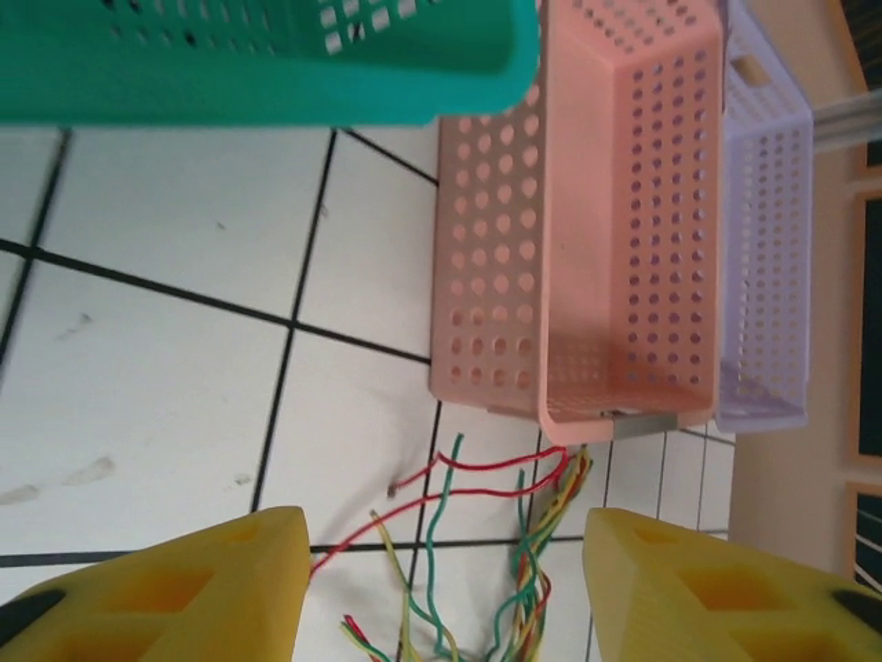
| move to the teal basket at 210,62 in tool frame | 51 mm to the left, 73 mm up and 62 mm forward |
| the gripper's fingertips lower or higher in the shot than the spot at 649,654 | Higher |
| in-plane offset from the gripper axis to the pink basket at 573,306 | 96 mm to the right and 87 mm down |
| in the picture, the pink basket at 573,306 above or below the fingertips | Above |
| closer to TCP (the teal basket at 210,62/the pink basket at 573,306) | The teal basket |
